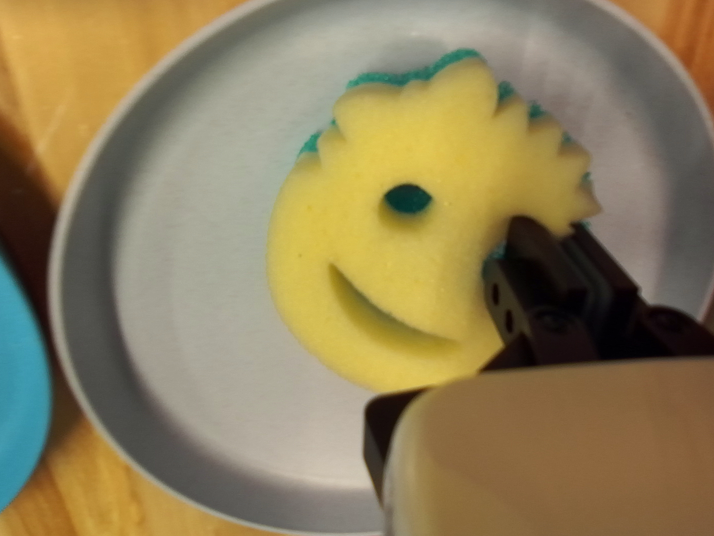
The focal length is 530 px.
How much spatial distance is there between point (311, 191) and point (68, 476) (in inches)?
7.68

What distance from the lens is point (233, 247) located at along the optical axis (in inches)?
7.57

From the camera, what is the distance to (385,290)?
15.6 centimetres

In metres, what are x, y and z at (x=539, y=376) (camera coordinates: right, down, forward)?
(0.027, 0.016, 0.080)

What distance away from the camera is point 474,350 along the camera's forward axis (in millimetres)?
166

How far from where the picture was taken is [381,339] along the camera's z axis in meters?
0.165

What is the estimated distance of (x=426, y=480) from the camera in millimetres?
67

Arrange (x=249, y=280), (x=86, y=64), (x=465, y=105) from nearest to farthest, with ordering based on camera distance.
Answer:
(x=465, y=105) → (x=86, y=64) → (x=249, y=280)

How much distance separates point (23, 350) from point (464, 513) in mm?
189

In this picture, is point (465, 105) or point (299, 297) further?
point (299, 297)

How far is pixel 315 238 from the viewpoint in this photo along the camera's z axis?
15.0 centimetres

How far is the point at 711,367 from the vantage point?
0.082 metres

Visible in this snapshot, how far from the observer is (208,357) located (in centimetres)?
21.6

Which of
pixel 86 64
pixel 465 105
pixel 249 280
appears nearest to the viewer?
pixel 465 105

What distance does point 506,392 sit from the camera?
0.252 feet

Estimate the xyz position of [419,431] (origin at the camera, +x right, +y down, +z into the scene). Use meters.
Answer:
(0.009, 0.023, 0.073)

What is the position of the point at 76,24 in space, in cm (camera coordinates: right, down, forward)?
(-8.2, -7.1, 15.0)

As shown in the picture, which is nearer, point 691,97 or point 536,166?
point 536,166

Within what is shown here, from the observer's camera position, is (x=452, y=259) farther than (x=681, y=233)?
No

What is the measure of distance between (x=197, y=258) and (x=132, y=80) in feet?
0.212

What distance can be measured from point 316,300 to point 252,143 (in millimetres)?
59

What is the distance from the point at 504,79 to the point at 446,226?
2.58 inches

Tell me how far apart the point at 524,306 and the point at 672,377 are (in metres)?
0.047
